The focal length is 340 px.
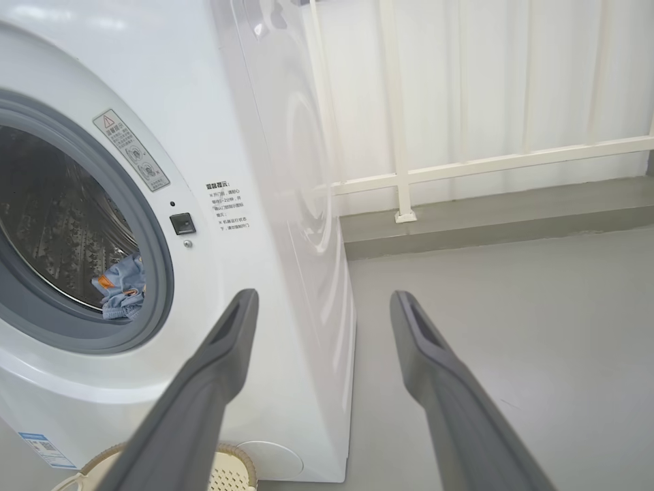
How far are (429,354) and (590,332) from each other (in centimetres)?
85.1

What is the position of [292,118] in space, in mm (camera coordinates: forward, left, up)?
(456, 48, 167)

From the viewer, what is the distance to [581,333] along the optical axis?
2.355 ft

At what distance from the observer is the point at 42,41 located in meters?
0.268

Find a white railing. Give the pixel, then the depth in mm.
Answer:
[526,157], 1149 mm

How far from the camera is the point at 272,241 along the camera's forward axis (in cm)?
32.5

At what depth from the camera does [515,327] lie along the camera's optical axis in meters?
0.772

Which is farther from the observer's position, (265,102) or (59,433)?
(59,433)

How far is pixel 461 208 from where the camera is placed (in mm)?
1268

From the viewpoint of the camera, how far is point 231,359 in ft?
0.263

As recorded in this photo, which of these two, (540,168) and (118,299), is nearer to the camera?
(118,299)

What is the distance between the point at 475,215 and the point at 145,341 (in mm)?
1109

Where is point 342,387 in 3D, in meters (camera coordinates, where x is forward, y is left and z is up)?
(0.570, -0.025, -0.250)

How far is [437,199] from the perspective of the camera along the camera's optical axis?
4.383 ft

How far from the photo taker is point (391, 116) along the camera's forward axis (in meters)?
1.156

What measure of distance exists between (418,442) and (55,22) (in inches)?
27.88

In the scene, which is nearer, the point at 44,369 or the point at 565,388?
the point at 44,369

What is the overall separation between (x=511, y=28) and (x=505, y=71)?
11.4cm
